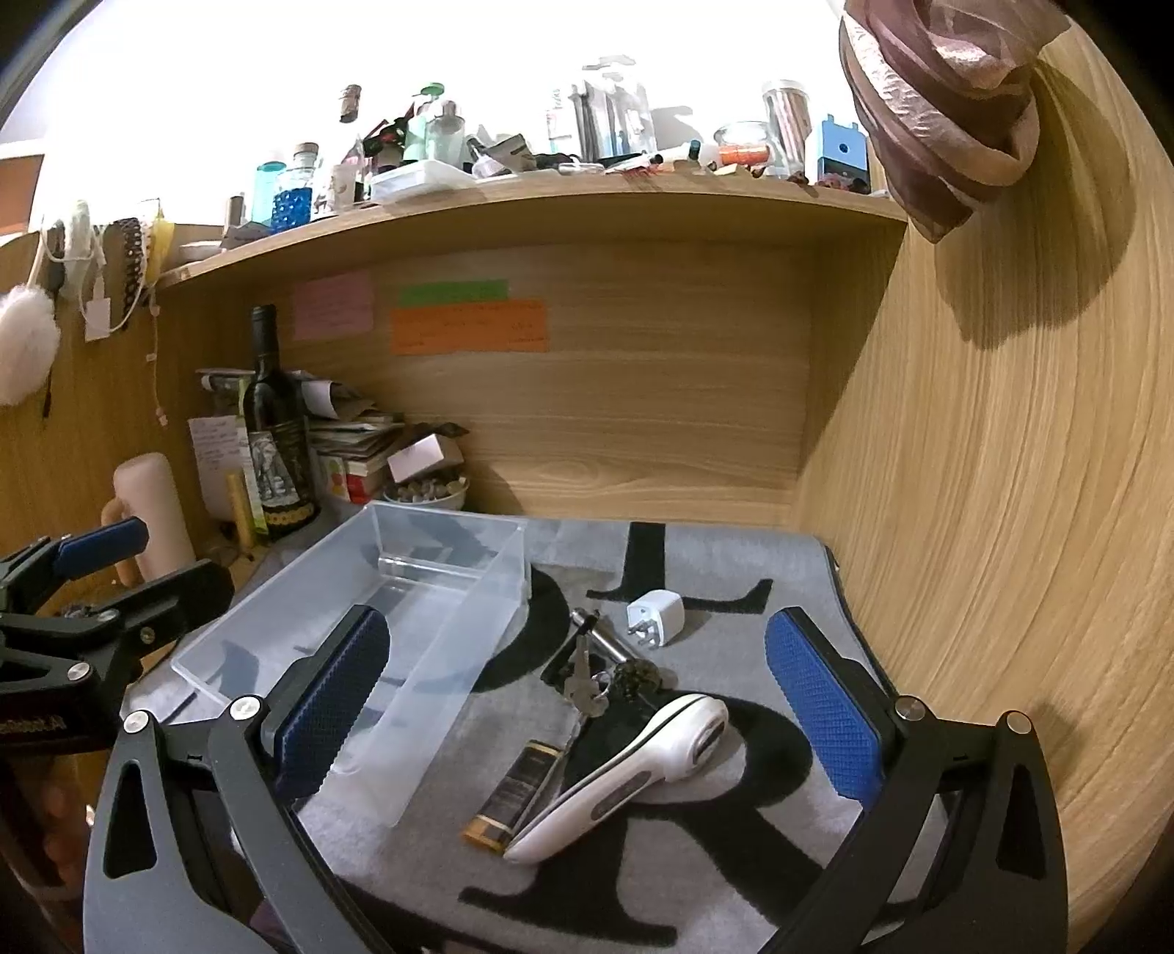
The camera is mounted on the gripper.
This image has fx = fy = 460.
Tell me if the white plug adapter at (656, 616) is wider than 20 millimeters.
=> Yes.
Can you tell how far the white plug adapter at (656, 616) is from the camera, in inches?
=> 13.0
